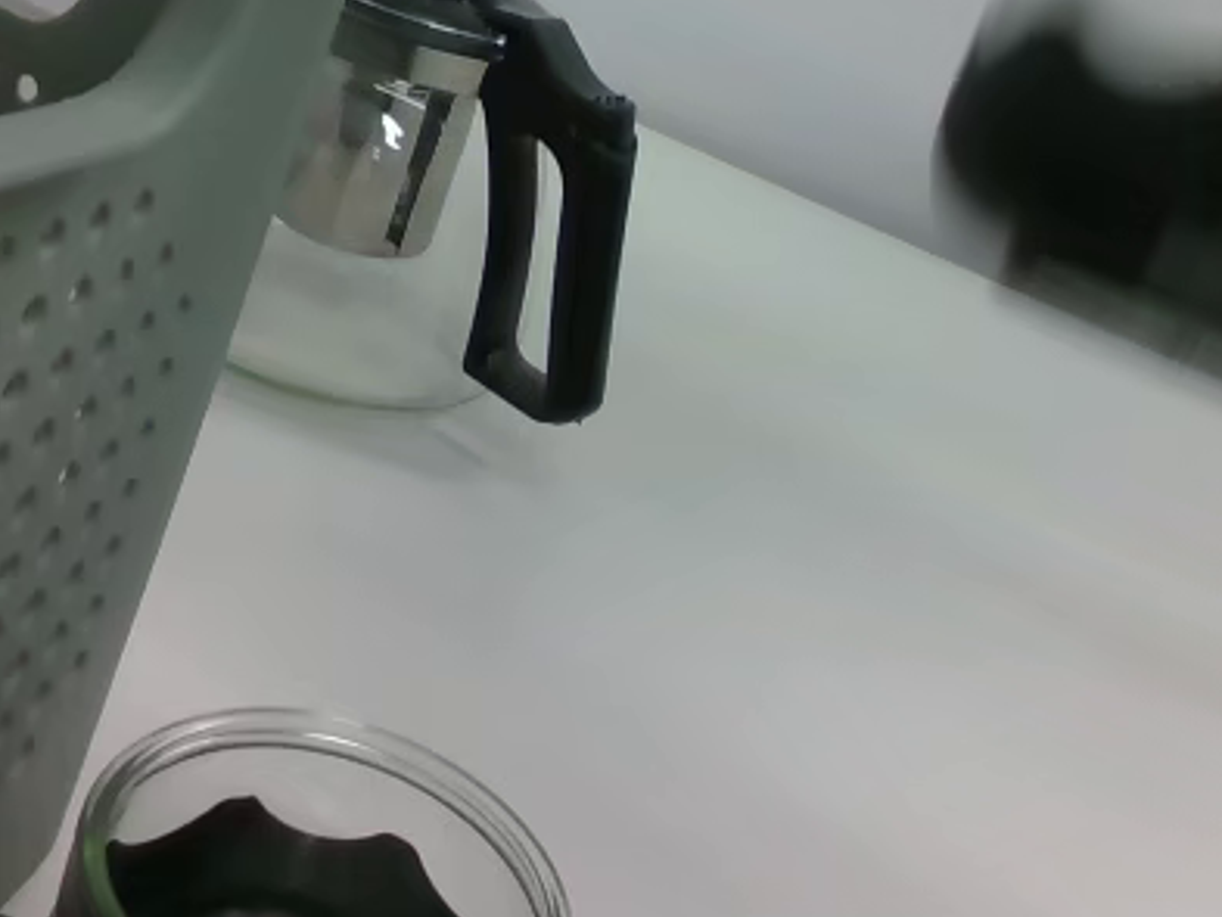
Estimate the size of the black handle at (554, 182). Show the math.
Physical size: about 10.8 cm
Edge pixels: (540, 421), (564, 24)
Size in the image = sqrt((564 - 540)^2 + (421 - 24)^2) = 398 px
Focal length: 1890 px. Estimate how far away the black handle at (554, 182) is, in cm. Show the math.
Distance from the camera = focal length * physical size / size in the image = 1890 * 10.8 / 398 = 51.3 cm
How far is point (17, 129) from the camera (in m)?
0.200
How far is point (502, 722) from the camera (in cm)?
41.1
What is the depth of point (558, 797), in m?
0.392
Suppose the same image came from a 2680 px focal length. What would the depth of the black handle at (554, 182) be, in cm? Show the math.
Distance from the camera = focal length * physical size / size in the image = 2680 * 10.8 / 398 = 72.7 cm
